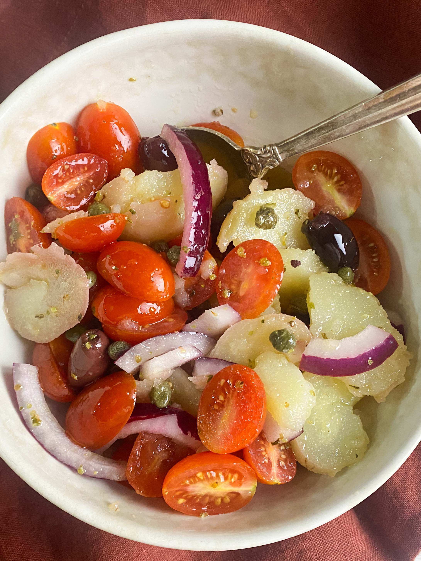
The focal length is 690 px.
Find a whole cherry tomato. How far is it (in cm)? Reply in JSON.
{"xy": [110, 136], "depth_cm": 23.5}
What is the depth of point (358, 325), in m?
0.219
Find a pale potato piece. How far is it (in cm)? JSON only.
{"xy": [156, 201], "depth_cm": 22.9}
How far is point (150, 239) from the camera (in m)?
0.236
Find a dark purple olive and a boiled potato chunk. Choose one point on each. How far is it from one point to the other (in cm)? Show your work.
Dark purple olive: pixel (332, 242), depth ~ 22.2 cm
Boiled potato chunk: pixel (349, 321), depth ~ 22.0 cm
Difference across the image ~ 2.6 cm
Depth difference = 22.2 - 22.0 = 0.2 cm
Distance = sqrt(difference across the image**2 + depth difference**2) = sqrt(2.6**2 + 0.2**2) = 2.6 cm
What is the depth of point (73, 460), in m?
0.214
